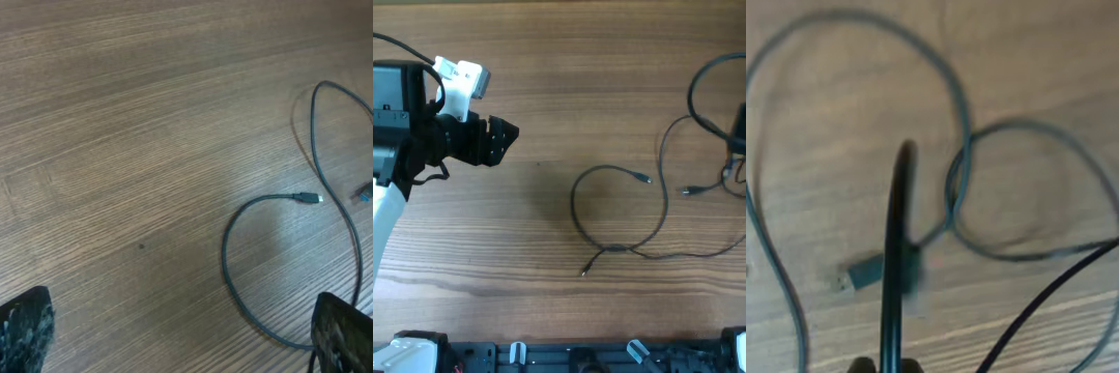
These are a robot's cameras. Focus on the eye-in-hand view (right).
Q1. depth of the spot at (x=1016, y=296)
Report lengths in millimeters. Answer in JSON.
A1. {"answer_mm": 322}

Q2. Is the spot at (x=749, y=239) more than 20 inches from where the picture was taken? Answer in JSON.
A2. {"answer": false}

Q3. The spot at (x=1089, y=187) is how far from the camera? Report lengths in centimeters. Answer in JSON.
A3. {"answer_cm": 32.2}

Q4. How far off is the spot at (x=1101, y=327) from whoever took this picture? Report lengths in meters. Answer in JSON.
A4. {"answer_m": 0.324}

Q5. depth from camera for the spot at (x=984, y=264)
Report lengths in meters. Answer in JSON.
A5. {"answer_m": 0.321}

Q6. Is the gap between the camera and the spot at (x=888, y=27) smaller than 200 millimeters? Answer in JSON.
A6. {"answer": false}

